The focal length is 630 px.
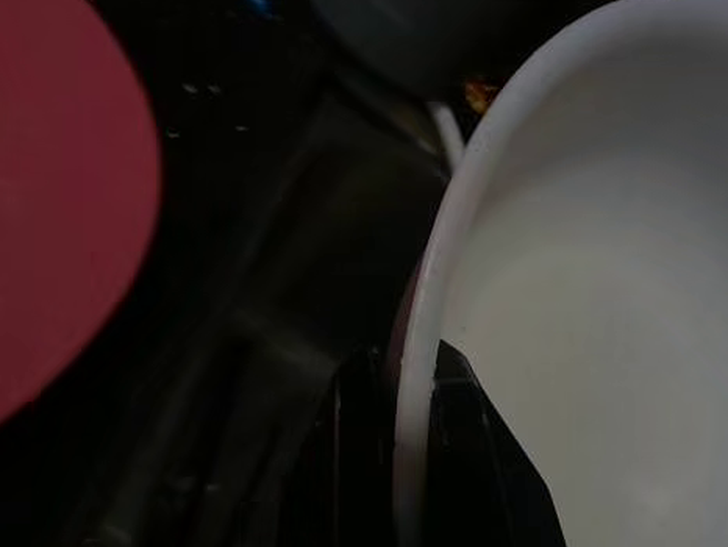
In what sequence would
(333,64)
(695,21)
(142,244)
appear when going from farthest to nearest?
1. (333,64)
2. (142,244)
3. (695,21)

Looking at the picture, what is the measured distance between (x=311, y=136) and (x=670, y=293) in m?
0.21

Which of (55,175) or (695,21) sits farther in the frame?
(55,175)

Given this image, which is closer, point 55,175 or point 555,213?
point 555,213

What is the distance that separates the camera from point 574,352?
137 mm

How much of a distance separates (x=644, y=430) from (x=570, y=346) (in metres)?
0.03

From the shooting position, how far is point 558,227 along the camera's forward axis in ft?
0.46

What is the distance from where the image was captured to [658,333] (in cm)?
14.7

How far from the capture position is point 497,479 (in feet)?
0.23

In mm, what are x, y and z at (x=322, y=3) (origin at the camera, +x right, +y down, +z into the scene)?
(-24, -155, 358)

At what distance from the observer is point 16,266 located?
0.543ft

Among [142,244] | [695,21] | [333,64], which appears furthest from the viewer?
[333,64]

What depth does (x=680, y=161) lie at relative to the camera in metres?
0.14

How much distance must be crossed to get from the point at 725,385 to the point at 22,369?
16.6 cm

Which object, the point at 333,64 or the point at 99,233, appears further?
the point at 333,64

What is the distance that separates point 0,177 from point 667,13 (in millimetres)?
180

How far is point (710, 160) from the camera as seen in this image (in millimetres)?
141

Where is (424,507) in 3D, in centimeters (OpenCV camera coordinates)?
(0.7, 2.6, 7.2)

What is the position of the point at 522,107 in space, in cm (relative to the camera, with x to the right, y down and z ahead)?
(2.1, -2.2, 8.5)

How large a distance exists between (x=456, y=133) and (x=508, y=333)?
28.2 cm

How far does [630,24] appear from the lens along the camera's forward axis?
10.5cm

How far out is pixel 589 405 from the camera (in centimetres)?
13.7

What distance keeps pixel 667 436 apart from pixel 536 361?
0.04 metres
